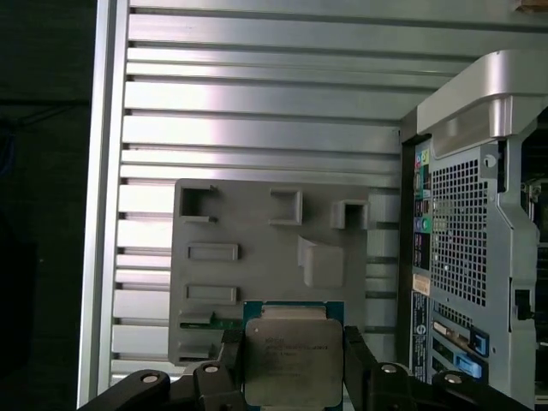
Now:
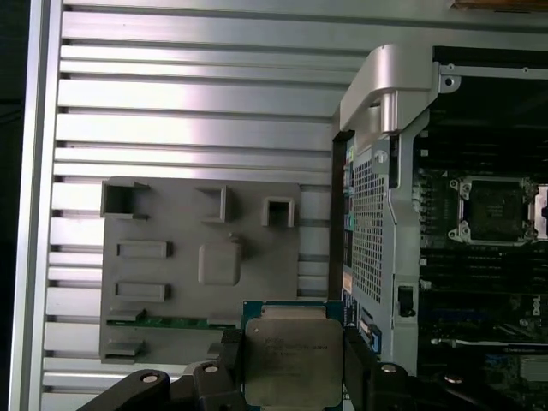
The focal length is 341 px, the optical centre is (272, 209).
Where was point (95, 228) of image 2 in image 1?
[163, 230]
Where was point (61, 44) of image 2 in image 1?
[127, 46]
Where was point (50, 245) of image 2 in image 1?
[116, 247]
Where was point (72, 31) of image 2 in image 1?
[138, 33]
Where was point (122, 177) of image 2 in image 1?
[191, 180]
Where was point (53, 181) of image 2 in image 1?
[119, 184]
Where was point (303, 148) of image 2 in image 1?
[370, 151]
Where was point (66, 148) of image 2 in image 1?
[132, 150]
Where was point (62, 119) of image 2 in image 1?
[128, 121]
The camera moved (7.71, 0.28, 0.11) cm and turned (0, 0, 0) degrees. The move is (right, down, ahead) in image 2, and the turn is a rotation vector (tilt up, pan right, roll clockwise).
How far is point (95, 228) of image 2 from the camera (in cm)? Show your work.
Match in image 1: (163, 230)
Lens distortion: small
Corrected for the turn = (163, 230) rotated by (0, 0, 0) degrees = (163, 230)
Disparity in x = 163 - 95 = 68 px
Pixels from centre = 163 - 272 = -109 px
Depth = (focal length · move right - pixels from centre · move ahead) / disparity = (341 · 7.71 - (-109) · 0.11) / 68 = (2629.11 - (-11.99)) / 68 = 2641.1 / 68 = 38.8 cm
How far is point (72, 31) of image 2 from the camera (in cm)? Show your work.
Match in image 1: (138, 33)
Lens distortion: small
Corrected for the turn = (138, 33) rotated by (0, 0, 0) degrees = (138, 33)
Disparity in x = 138 - 72 = 66 px
Pixels from centre = 138 - 272 = -134 px
Depth = (focal length · move right - pixels from centre · move ahead) / disparity = (341 · 7.71 - (-134) · 0.11) / 66 = (2629.11 - (-14.74)) / 66 = 2643.85 / 66 = 40.1 cm
